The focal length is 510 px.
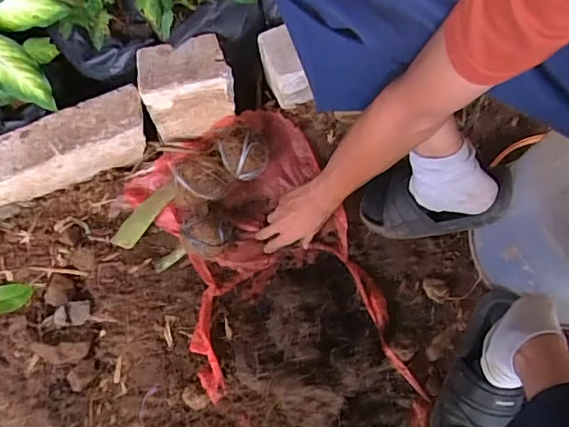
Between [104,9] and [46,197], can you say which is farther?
[46,197]

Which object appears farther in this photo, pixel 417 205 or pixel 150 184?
pixel 150 184

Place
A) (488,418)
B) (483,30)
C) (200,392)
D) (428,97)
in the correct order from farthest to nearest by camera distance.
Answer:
1. (200,392)
2. (488,418)
3. (428,97)
4. (483,30)

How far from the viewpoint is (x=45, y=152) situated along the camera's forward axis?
0.763 metres

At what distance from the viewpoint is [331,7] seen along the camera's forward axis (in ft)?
1.427

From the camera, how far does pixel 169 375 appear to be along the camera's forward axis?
32.34 inches

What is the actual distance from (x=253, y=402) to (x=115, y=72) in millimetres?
575

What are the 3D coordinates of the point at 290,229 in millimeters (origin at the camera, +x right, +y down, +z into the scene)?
(9, 24, 761)

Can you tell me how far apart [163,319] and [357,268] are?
333 millimetres

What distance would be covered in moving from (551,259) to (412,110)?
304 mm

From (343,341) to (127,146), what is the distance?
0.458m

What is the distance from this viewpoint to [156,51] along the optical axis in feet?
2.598

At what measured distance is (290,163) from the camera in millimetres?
874

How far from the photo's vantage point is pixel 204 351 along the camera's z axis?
810mm

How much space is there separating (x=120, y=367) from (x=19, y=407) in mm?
173

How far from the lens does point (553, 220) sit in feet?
1.944

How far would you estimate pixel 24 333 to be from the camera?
83.2cm

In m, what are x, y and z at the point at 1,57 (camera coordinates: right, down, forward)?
(-0.332, -0.183, 0.596)

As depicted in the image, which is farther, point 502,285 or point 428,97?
point 502,285

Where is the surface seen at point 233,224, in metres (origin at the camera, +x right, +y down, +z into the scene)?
(-0.084, 0.017, 0.830)

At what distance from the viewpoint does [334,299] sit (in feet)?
2.660

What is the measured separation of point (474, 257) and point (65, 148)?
664mm

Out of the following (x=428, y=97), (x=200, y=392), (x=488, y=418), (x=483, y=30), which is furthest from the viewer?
(x=200, y=392)
